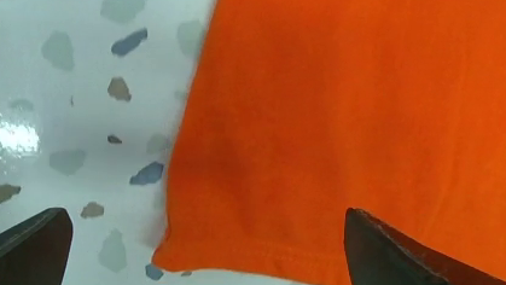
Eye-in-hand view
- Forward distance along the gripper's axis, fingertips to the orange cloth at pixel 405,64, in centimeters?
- 9.1 cm
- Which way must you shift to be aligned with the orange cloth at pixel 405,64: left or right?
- right
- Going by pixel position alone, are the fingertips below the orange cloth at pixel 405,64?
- yes
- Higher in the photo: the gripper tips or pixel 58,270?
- the gripper tips
